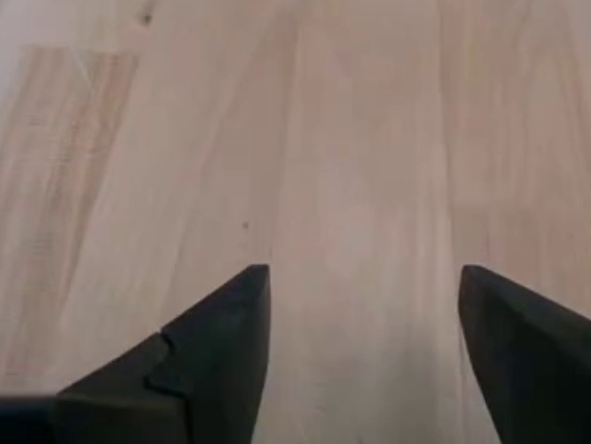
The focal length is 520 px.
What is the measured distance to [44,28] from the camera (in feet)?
0.534

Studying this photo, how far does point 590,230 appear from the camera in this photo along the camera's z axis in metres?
0.136

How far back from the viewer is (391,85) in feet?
0.512

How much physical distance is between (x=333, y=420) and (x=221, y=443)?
45mm

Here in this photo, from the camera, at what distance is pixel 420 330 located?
12.3cm

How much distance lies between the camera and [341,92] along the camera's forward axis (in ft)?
0.506

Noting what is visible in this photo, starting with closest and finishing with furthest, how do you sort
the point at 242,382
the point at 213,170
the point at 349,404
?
the point at 242,382 < the point at 349,404 < the point at 213,170

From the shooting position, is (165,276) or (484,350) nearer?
(484,350)

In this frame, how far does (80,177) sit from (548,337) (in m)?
0.117

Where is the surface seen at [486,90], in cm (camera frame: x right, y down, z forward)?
(5.9, -4.1, 15.7)

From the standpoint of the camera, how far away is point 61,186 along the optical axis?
138 millimetres

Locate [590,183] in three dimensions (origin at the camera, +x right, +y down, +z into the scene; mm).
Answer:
(83, -11, 142)

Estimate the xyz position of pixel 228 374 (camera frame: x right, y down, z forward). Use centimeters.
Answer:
(-0.9, 2.2, 7.6)

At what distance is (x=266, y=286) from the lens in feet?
0.320

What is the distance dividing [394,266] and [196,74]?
82mm

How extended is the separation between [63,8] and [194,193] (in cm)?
8.2

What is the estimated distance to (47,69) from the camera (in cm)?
15.5

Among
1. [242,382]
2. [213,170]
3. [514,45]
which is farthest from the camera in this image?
[514,45]

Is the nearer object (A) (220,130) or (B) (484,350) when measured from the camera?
(B) (484,350)

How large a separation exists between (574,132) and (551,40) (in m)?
0.038

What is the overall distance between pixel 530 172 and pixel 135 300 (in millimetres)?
110

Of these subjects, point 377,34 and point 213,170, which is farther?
point 377,34

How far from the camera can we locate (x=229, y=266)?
0.422 ft
